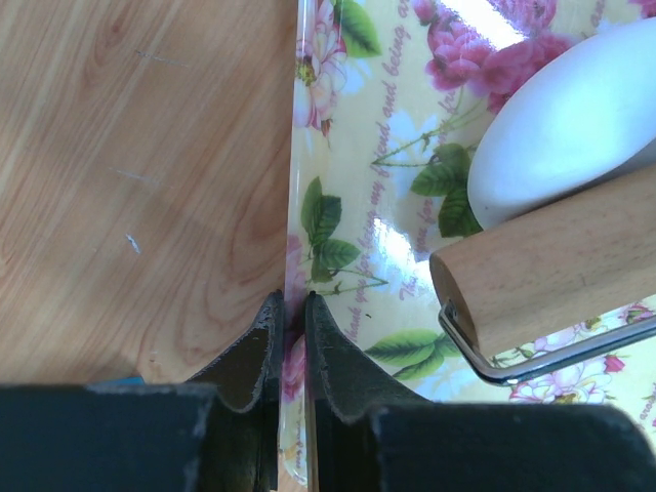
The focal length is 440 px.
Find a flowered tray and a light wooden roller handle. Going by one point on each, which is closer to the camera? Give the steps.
Flowered tray: pixel (414, 67), depth ~ 12.3 cm
Light wooden roller handle: pixel (622, 241), depth ~ 10.0 cm
Depths: 10.0 < 12.3
Closer: light wooden roller handle
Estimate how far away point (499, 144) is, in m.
0.11
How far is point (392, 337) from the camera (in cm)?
15.7
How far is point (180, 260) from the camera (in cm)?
14.8
